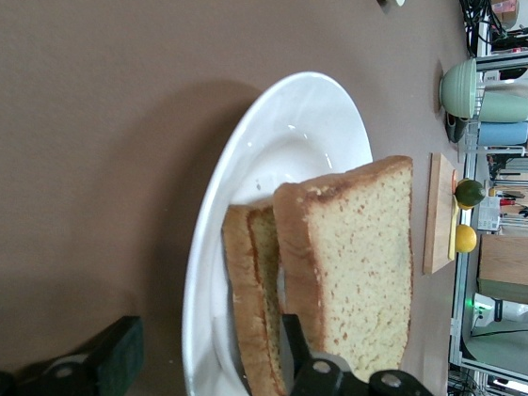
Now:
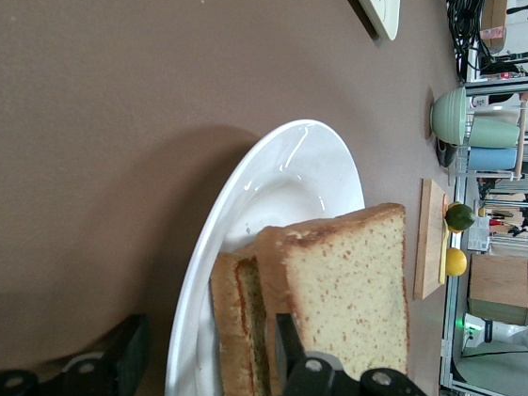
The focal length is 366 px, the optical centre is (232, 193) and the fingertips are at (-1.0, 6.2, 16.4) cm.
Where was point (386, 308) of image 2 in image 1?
[394, 260]
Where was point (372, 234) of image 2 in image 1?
[383, 188]
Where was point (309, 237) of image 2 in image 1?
[328, 193]
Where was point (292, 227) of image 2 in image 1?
[309, 182]
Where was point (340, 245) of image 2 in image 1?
[355, 199]
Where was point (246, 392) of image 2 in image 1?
[259, 339]
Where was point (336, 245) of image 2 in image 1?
[351, 200]
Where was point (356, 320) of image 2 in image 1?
[368, 272]
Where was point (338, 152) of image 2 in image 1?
[344, 108]
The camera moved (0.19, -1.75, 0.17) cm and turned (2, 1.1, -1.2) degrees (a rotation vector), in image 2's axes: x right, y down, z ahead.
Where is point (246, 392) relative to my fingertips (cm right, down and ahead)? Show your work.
Same point in image 1: (259, 339)
Lens distortion: small
With the camera's turn undone = (259, 339) rotated by (-2, -1.1, 1.2) degrees = (249, 354)
Parallax in y = 354 − 392 = -38 px
Pixels from centre = 354 − 193 = 161 px
Depth = (focal length × move down − pixels from centre × move ahead) / parallax = (366 × (-1.75) − 161 × 0.17) / (-38) = (-640.5 − 27.37) / (-38) = -667.87 / (-38) = 17.6 cm
Right of the camera = (x − centre x) × depth / focal length = (246 − 232) × 17.6 / 366 = 0.7 cm
Down from the camera = (y − centre y) × depth / focal length = (392 − 193) × 17.6 / 366 = 9.6 cm
From the fingertips = (right, down, depth) − fingertips = (0.7, 9.6, 17.6) − (-1.0, 6.2, 16.4) = (1.7, 3.4, 1.2) cm
Is that point where the fingertips would close? no
